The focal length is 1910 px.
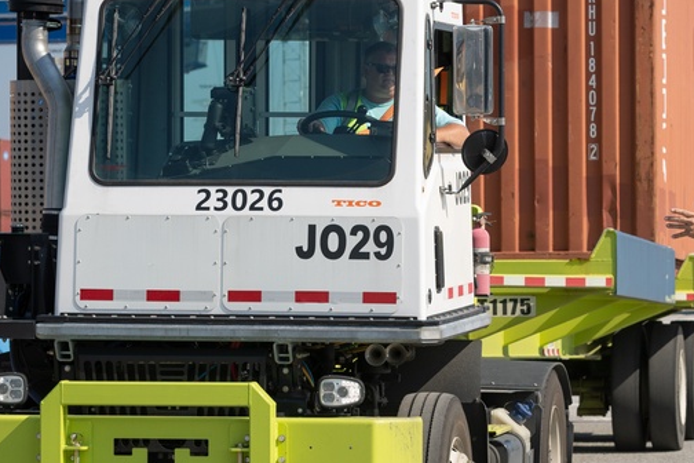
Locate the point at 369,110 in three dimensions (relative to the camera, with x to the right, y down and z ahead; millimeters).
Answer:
(104, -549, 8722)

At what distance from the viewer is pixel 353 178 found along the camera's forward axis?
8.61 metres

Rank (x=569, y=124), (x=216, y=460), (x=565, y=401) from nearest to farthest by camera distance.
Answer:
(x=216, y=460), (x=565, y=401), (x=569, y=124)

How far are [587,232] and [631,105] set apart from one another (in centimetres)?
95

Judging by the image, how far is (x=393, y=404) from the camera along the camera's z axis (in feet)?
29.6

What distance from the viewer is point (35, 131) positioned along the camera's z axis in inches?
363

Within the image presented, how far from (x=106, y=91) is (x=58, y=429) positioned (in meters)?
1.61

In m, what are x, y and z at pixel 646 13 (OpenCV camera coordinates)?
(2.10, -1.54, 13.33)

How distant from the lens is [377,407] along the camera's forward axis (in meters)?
8.92

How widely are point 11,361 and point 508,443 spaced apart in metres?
2.55

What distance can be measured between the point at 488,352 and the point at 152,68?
15.8 feet

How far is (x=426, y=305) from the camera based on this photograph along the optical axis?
850 cm

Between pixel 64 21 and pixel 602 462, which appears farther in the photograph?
pixel 602 462

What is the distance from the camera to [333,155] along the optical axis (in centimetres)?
867

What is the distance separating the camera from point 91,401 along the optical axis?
834 centimetres

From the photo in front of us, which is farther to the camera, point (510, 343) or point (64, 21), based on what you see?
point (510, 343)

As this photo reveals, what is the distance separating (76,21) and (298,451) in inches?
97.2

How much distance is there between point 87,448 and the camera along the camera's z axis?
329 inches

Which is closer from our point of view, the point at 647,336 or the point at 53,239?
the point at 53,239

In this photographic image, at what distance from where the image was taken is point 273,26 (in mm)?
8863

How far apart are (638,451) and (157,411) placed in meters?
7.73

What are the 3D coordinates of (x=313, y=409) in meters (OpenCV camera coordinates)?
(-0.15, 0.80, 8.60)

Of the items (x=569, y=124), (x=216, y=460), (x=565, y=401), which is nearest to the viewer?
(x=216, y=460)
